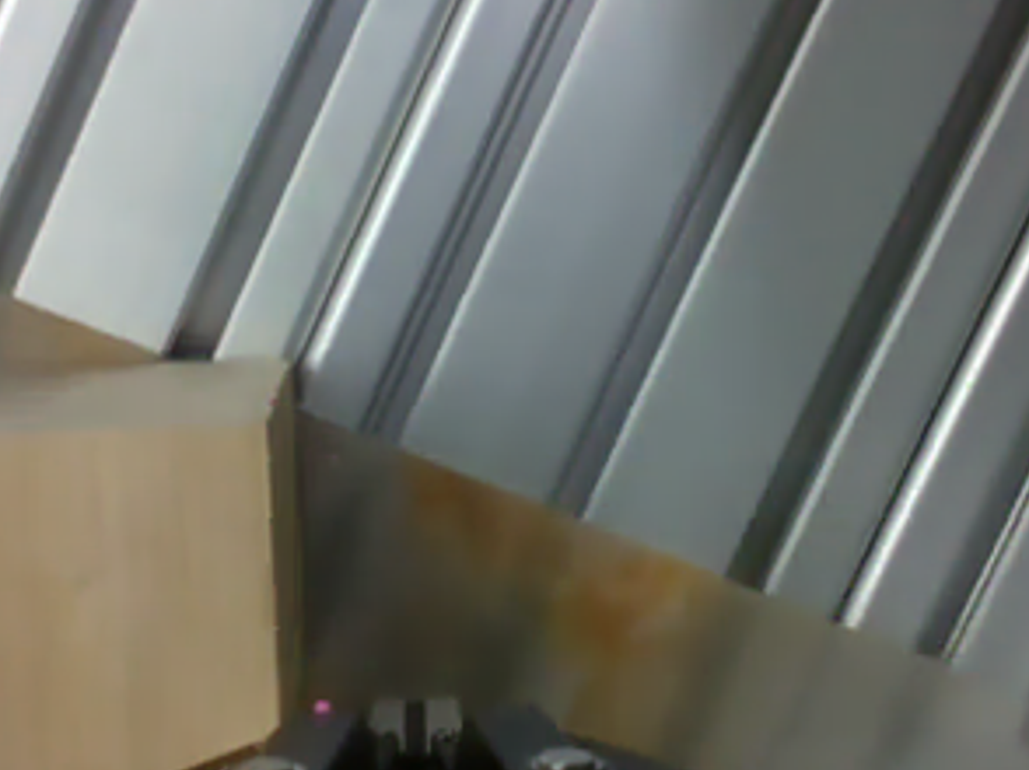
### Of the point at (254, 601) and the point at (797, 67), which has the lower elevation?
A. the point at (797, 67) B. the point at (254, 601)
A

